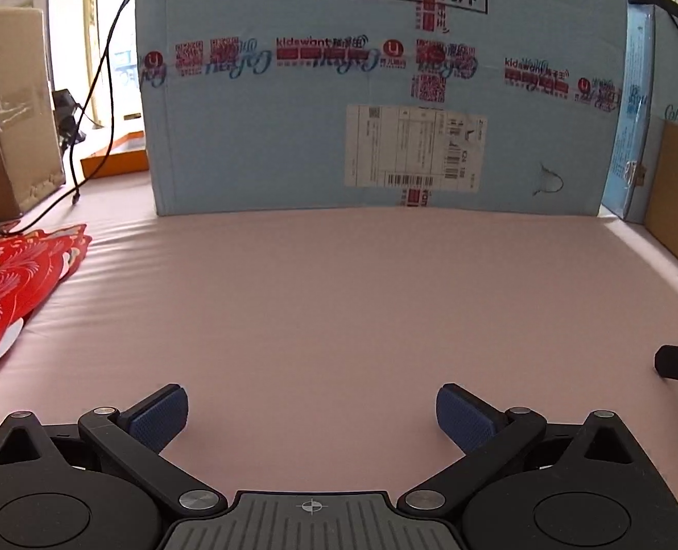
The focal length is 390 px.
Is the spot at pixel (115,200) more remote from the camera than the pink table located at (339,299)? yes
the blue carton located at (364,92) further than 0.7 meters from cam no
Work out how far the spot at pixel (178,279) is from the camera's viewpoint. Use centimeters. Depth: 24.6 centimeters.
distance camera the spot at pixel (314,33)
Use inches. I'd say 10.6 inches.
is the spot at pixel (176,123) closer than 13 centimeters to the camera no
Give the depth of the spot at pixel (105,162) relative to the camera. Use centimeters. It's 46.0 centimeters away.
